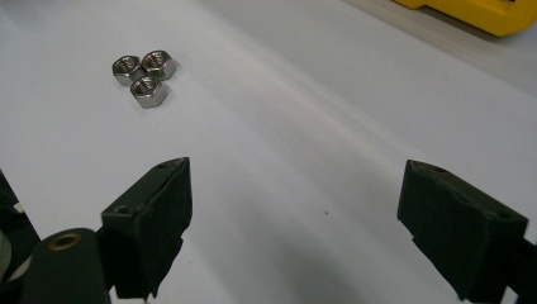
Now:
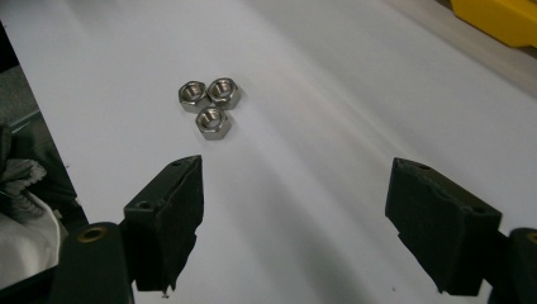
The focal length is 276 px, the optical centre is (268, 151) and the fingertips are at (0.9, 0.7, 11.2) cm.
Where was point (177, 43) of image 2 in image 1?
[112, 27]
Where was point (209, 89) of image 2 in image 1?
[143, 61]
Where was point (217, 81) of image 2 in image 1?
[150, 54]
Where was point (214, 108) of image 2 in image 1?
[149, 77]
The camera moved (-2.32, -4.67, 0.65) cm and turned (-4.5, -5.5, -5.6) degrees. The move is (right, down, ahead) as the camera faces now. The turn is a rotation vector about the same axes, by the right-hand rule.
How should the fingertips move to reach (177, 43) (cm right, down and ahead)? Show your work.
Same point in image 1: (112, 27)
Lens distortion: small
Corrected for the turn = (112, 27) rotated by (4.5, 5.5, 5.6) degrees = (153, -7)
Disparity in y = -7 - 43 = -50 px
Pixels from centre = -7 - 151 = -158 px
Depth = (focal length * move down - pixels from centre * move ahead) / disparity = (276 * (-4.67) - (-158) * 0.65) / (-50) = (-1288.92 - (-102.7)) / (-50) = -1186.22 / (-50) = 23.7 cm
Right of the camera = (x - centre x) * depth / focal length = (177 - 268) * 23.7 / 276 = -7.8 cm
Down from the camera = (y - centre y) * depth / focal length = (43 - 151) * 23.7 / 276 = -9.3 cm
From the fingertips = (right, down, depth) - fingertips = (-7.8, -9.3, 23.7) - (0.9, 0.7, 11.2) = (-8.7, -10.0, 12.5) cm
Between the fingers? no
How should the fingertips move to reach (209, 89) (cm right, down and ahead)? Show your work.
Same point in image 1: (143, 61)
Lens distortion: small
Corrected for the turn = (143, 61) rotated by (4.5, 5.5, 5.6) degrees = (181, 30)
Disparity in y = 30 - 89 = -59 px
Pixels from centre = 30 - 151 = -121 px
Depth = (focal length * move down - pixels from centre * move ahead) / disparity = (276 * (-4.67) - (-121) * 0.65) / (-59) = (-1288.92 - (-78.65)) / (-59) = -1210.27 / (-59) = 20.5 cm
Right of the camera = (x - centre x) * depth / focal length = (209 - 268) * 20.5 / 276 = -4.4 cm
Down from the camera = (y - centre y) * depth / focal length = (89 - 151) * 20.5 / 276 = -4.6 cm
From the fingertips = (right, down, depth) - fingertips = (-4.4, -4.6, 20.5) - (0.9, 0.7, 11.2) = (-5.3, -5.3, 9.3) cm
Between the fingers? no
